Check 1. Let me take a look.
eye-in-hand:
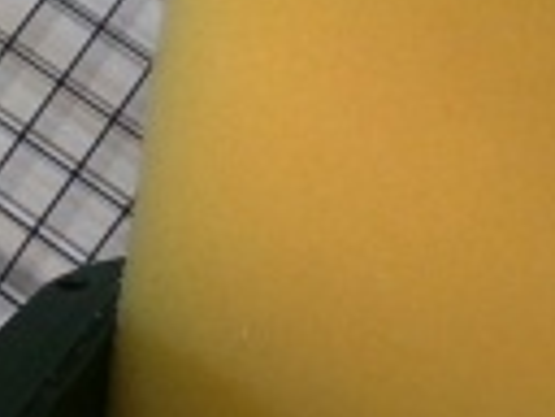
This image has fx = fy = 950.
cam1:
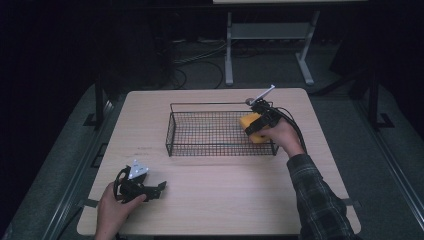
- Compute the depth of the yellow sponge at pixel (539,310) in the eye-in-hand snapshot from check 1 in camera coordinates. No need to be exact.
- The camera is 7 cm from the yellow sponge at pixel (539,310) in the eye-in-hand snapshot from check 1.
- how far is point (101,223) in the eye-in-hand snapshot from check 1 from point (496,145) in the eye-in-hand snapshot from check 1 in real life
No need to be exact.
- ~12 cm
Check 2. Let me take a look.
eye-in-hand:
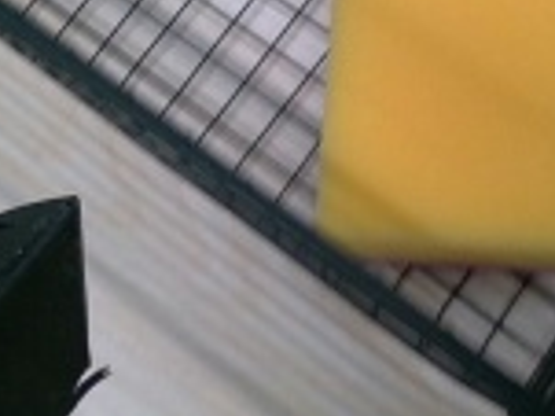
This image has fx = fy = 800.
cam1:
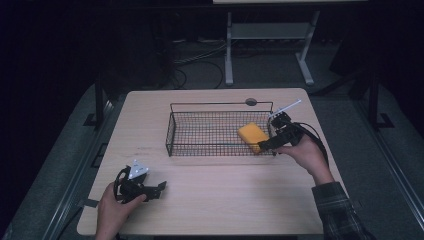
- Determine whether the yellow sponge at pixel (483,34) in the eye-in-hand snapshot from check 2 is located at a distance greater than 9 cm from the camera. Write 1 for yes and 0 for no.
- 1
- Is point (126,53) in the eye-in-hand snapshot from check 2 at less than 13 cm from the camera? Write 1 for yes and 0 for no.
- 0
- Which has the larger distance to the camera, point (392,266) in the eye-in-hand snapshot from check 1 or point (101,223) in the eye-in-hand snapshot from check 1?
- Point (101,223) in the eye-in-hand snapshot from check 1 is deeper.
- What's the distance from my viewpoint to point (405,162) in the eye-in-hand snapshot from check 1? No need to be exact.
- Close to 8 cm.
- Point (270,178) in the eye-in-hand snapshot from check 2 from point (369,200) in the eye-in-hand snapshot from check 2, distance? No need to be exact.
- Approximately 5 cm.
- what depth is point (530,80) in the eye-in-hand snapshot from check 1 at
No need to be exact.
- Its depth is about 8 cm.
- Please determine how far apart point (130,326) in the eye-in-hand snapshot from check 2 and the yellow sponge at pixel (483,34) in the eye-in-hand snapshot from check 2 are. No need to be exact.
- That's roughly 11 cm.
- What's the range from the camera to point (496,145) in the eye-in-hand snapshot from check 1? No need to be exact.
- Its depth is about 8 cm.
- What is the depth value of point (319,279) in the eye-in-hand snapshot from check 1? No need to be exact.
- The camera is 8 cm from point (319,279) in the eye-in-hand snapshot from check 1.
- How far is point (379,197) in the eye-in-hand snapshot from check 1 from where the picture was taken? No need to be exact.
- That's 8 cm.
